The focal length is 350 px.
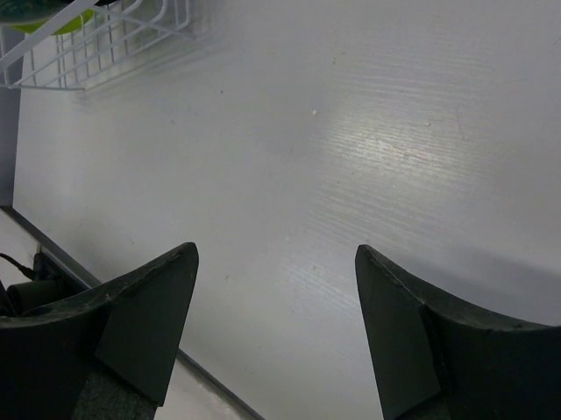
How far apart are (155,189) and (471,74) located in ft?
1.08

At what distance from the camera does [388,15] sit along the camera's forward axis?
0.24 meters

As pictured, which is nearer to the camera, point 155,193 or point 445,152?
point 445,152

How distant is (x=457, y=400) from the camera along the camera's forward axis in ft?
0.21

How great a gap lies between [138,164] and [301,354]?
290 millimetres

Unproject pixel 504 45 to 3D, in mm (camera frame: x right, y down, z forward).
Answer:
(129, -97, 203)

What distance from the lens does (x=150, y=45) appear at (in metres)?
0.38

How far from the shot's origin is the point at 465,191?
0.714 feet

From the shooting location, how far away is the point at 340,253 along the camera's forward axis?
0.27 meters

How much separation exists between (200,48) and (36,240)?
0.46 metres

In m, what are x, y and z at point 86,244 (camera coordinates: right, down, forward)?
(-0.292, 0.054, 0.494)

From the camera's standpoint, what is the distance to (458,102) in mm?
218

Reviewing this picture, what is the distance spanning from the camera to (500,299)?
208 millimetres

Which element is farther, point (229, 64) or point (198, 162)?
point (198, 162)

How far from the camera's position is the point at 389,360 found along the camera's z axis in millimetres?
99

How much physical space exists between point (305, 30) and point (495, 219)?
0.663 ft

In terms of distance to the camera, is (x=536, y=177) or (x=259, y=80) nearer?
(x=536, y=177)
